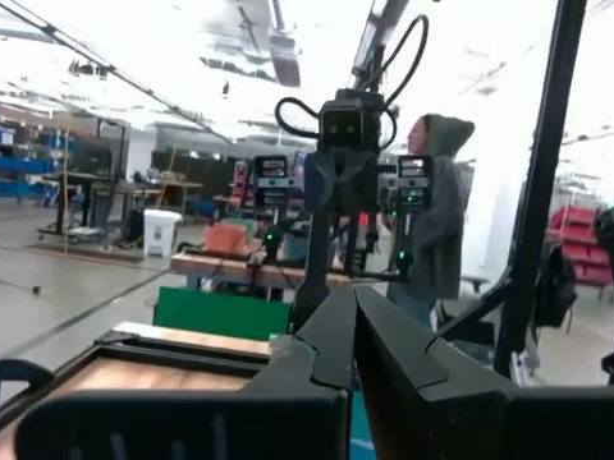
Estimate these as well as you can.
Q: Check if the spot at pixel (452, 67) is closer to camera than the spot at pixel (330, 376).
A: No
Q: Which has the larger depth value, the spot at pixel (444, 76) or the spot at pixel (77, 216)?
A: The spot at pixel (77, 216)
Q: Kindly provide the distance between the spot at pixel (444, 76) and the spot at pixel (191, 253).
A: 3.68 m
